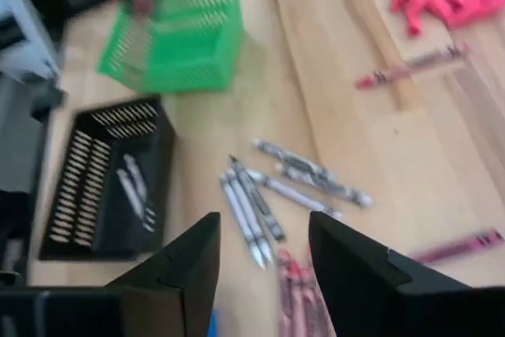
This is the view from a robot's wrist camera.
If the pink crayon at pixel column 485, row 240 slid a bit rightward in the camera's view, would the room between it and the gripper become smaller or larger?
Larger.
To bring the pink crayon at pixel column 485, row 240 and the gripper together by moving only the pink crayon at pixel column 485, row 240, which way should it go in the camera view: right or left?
Left.
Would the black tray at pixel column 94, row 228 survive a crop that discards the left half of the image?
No.
